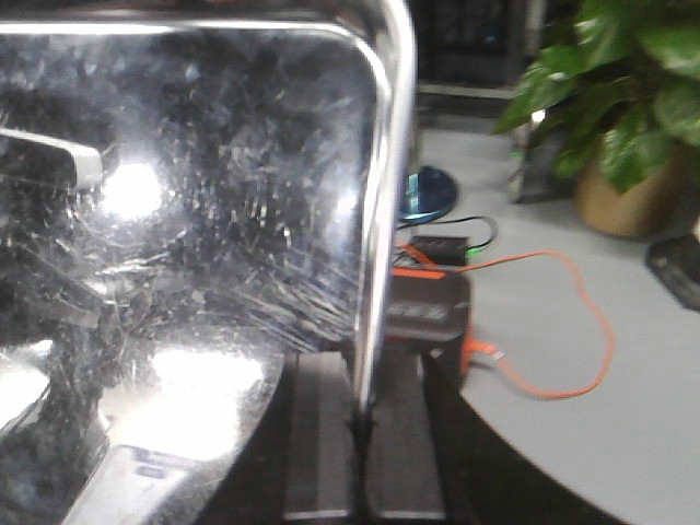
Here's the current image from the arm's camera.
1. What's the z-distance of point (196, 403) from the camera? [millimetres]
Estimated at 173 mm.
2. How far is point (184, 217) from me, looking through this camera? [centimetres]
Point (184, 217) sits about 18 cm away.
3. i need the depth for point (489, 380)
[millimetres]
Maybe 1281 mm.
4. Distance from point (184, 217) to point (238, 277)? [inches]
Roughly 1 in in a straight line.
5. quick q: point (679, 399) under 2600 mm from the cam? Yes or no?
Yes.
